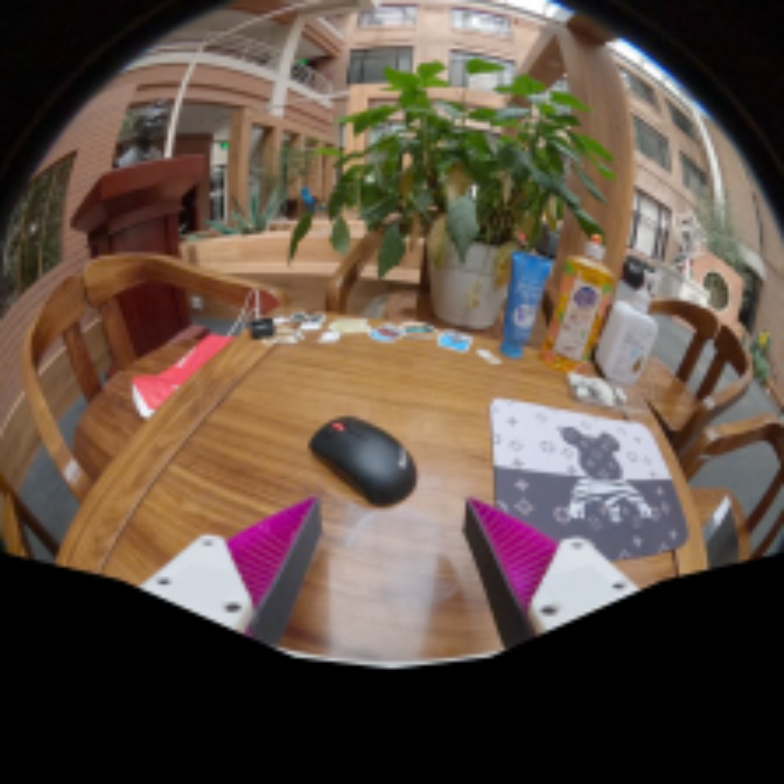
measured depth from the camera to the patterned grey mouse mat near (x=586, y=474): 26.1 cm.
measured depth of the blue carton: 40.0 cm.
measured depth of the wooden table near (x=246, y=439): 27.4 cm.
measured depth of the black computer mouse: 23.9 cm.
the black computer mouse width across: 5.2 cm.
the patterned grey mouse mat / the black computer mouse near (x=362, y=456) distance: 22.8 cm.
